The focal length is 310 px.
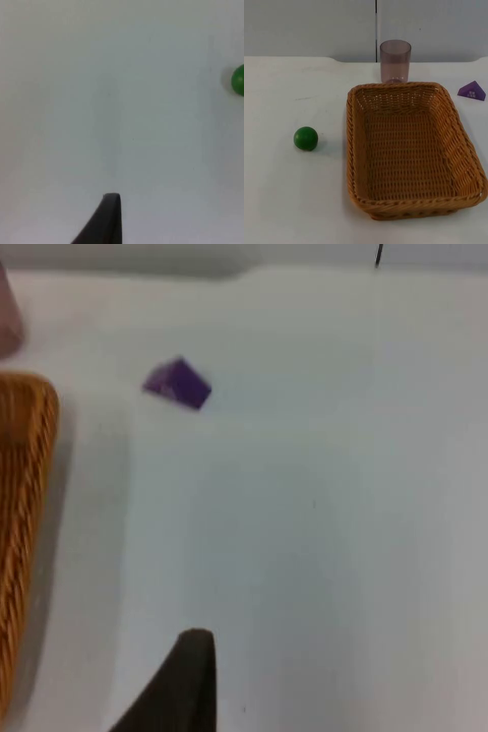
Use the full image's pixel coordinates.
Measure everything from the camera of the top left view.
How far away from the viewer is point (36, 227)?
1.241ft

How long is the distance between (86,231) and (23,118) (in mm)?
330

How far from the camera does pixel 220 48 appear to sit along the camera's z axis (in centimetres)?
46.4

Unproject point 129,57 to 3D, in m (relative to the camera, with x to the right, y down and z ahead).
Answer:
(0.011, -0.095, 0.457)

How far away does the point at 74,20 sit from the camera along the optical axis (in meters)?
0.476

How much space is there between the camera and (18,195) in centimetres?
39.0

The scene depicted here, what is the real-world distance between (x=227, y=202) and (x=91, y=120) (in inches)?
8.06

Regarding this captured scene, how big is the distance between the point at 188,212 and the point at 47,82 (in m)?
0.257

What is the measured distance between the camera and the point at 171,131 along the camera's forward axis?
1.380ft

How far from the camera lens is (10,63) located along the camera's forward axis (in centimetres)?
44.9

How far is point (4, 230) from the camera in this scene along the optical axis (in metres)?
0.376

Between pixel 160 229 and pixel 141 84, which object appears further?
pixel 141 84

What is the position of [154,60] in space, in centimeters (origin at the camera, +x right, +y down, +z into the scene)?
(4.8, -8.9, 45.6)

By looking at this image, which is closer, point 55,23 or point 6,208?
point 6,208

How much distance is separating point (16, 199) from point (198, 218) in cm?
22.7

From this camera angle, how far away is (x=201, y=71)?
45.1 cm

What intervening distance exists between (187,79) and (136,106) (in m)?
0.086

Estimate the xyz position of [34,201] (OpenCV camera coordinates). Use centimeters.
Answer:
(-10.8, 9.8, 38.8)

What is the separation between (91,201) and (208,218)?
148mm

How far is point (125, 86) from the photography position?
1.449ft
